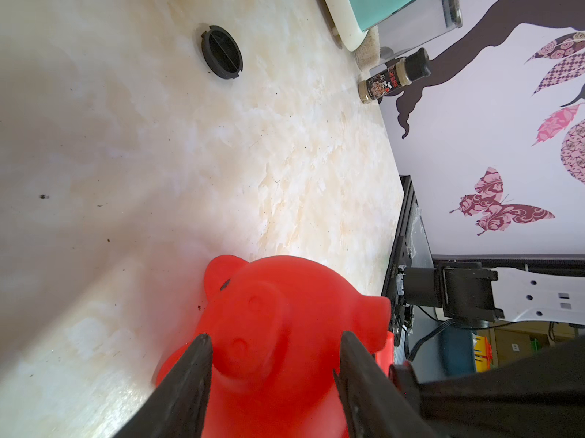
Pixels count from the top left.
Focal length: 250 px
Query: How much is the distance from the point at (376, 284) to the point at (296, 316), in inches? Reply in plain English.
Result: Straight-line distance, the point at (376, 284) to the point at (296, 316): 13.7 inches.
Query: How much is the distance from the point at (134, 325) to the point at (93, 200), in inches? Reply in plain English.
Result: Straight-line distance, the point at (134, 325) to the point at (93, 200): 2.6 inches.
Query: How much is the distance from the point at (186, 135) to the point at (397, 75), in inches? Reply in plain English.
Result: Straight-line distance, the point at (186, 135) to the point at (397, 75): 15.0 inches.
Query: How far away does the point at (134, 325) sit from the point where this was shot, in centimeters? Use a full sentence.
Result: The point at (134, 325) is at a depth of 12.7 centimeters.
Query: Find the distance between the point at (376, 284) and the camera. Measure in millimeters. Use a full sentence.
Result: From the viewpoint of this photo, the point at (376, 284) is 422 millimeters away.
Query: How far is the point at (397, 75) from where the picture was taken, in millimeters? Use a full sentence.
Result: The point at (397, 75) appears at a camera distance of 405 millimeters.
